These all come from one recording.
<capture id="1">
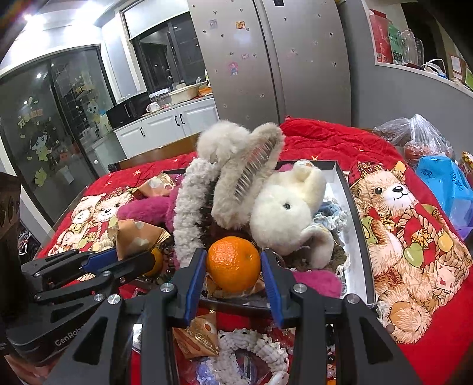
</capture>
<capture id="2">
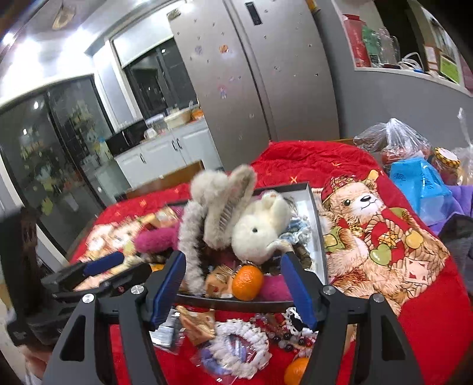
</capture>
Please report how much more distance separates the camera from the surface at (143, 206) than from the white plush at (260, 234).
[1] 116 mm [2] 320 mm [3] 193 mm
[2]
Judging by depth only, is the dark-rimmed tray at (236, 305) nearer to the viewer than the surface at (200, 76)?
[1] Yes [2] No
[1]
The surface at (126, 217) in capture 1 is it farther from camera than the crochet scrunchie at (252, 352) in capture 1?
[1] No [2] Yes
[2]
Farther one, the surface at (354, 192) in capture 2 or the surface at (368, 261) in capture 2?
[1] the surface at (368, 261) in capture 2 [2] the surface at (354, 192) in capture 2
[2]
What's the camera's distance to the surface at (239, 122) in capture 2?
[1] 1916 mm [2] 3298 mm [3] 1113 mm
[3]
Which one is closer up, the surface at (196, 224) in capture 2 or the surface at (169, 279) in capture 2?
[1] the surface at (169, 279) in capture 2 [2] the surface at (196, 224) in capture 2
[1]
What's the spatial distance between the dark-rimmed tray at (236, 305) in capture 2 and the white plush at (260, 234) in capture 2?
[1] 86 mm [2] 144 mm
[1]
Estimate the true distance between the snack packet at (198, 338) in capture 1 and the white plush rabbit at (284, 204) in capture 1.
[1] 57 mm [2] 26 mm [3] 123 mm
[3]
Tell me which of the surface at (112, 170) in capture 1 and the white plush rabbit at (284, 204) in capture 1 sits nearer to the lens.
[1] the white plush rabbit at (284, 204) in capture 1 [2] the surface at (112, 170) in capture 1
[1]
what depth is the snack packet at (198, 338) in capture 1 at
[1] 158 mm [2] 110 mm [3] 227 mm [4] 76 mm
[2]
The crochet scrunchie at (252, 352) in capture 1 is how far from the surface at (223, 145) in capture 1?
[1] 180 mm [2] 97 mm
[1]
